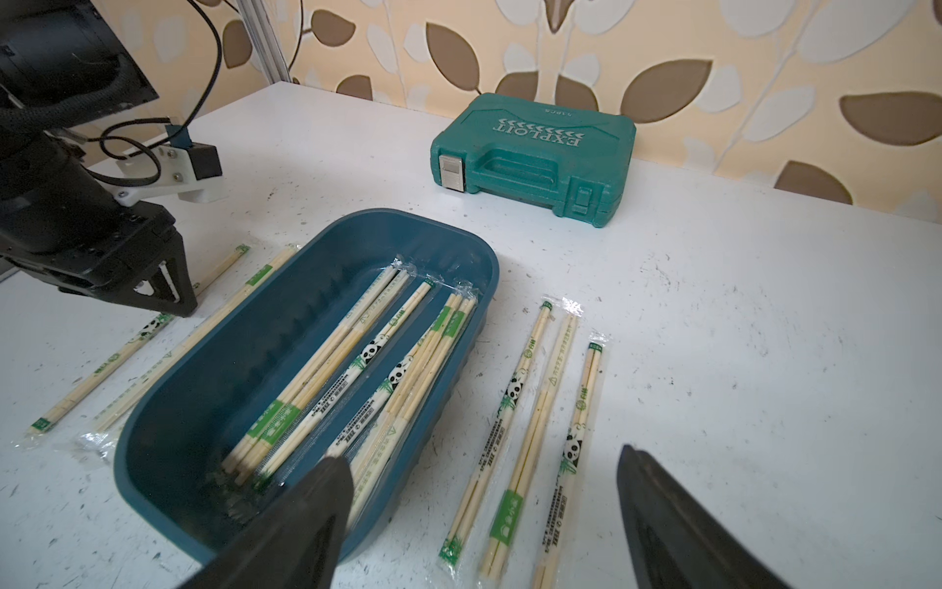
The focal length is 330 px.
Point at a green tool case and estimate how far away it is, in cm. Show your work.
Position in the image: (547, 156)
Edge pixels: (444, 130), (626, 175)
Apparent size = sqrt((626 - 444)^2 + (175 - 130)^2) = 187 px
Actual size: about 24.1 cm
Distance from the camera = focal length * actual size / apparent size = 330 * 24.1 / 187 = 42.5 cm
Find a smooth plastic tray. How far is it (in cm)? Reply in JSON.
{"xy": [207, 399], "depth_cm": 23.4}
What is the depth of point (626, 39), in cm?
45.8
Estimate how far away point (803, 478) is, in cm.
23.2
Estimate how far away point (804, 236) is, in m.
0.400
